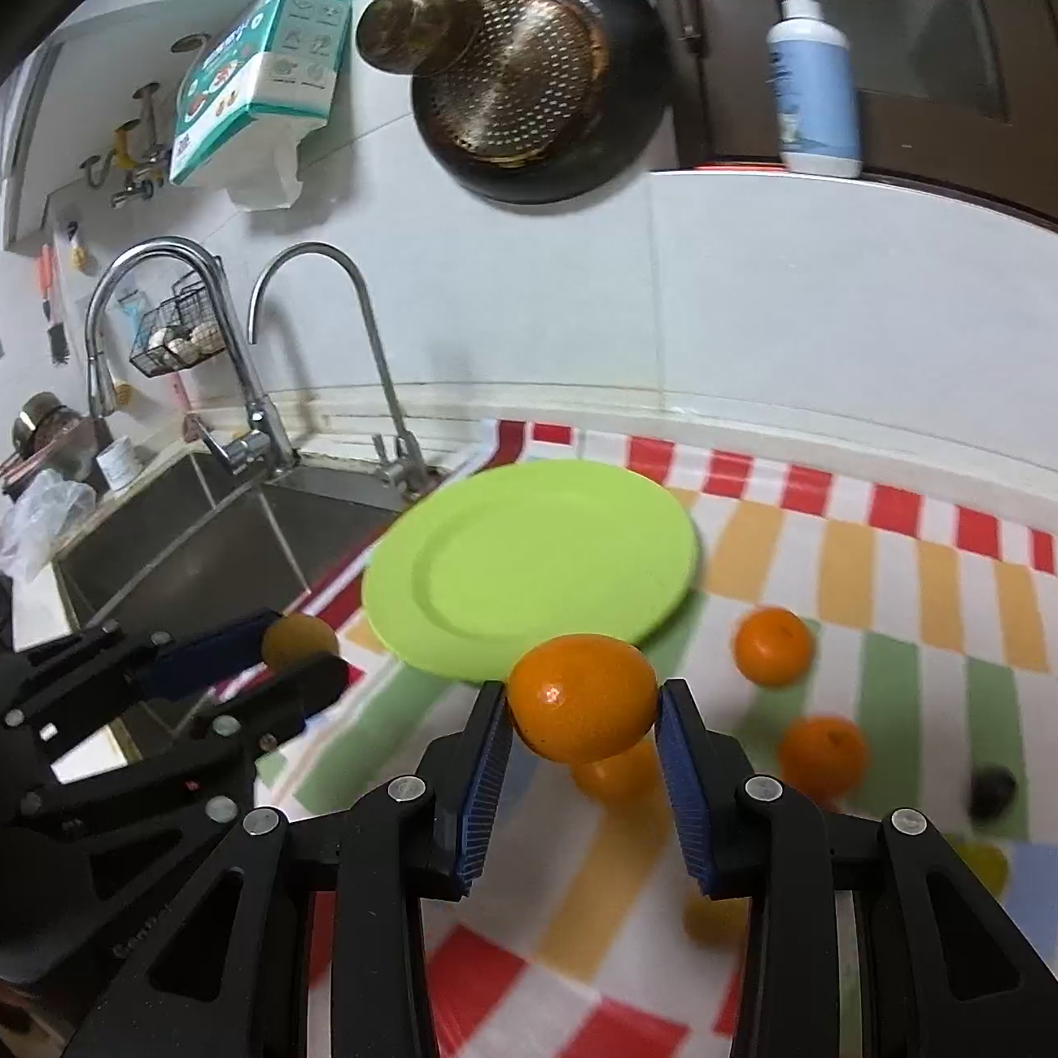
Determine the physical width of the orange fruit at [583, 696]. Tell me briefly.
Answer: Best guess: 3.4 centimetres.
